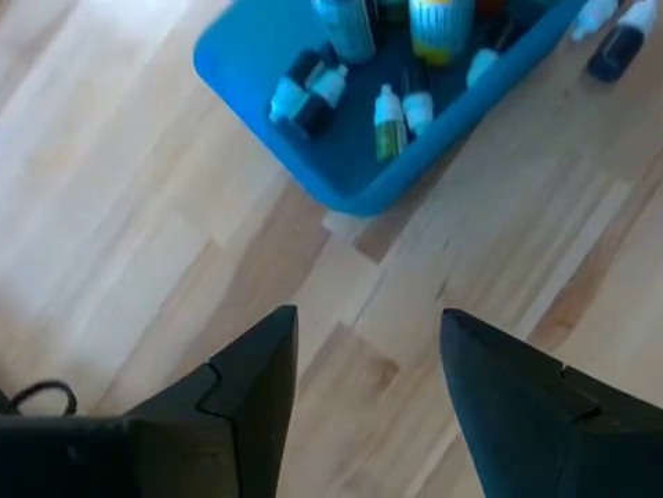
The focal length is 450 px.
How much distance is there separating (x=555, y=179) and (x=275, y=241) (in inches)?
6.53

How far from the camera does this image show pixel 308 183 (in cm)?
20.8

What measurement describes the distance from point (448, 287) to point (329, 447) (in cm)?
11.3

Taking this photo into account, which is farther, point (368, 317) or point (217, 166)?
point (217, 166)

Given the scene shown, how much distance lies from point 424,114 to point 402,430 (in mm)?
176

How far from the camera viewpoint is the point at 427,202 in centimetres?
26.1

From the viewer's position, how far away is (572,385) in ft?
0.223

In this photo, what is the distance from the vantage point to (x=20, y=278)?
0.317 metres

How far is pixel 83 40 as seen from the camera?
0.339m

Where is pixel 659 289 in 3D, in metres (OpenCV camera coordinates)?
(0.169, 0.021, 0.226)

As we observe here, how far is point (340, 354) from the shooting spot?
258 millimetres

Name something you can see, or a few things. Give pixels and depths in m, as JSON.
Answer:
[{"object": "teal tub", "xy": [307, 111], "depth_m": 0.265}]

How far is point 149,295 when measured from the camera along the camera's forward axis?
0.292 m

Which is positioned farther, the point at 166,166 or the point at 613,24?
the point at 166,166

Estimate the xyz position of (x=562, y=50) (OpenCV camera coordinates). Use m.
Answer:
(0.133, -0.114, 0.256)

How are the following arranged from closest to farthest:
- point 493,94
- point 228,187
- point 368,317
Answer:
point 493,94 → point 368,317 → point 228,187

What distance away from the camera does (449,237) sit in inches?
10.03

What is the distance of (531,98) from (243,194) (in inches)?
7.15
